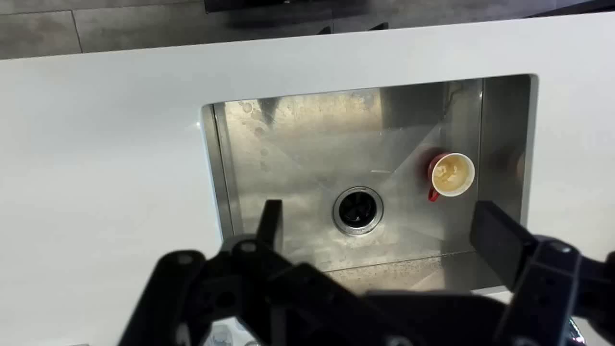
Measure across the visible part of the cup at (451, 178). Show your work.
Real span: about 8.8 cm
Opposite edges: (450, 152), (452, 196)
Apparent span = sqrt((452 - 450)^2 + (196 - 152)^2) = 44 px
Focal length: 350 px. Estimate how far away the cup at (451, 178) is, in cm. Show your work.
Distance = focal length * real span / apparent span = 350 * 8.8 / 44 = 70.0 cm
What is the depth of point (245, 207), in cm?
70.1
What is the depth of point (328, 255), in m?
0.751
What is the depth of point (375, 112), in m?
0.661
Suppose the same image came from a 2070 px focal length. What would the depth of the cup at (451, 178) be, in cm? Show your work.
Distance = focal length * real span / apparent span = 2070 * 8.8 / 44 = 414.0 cm
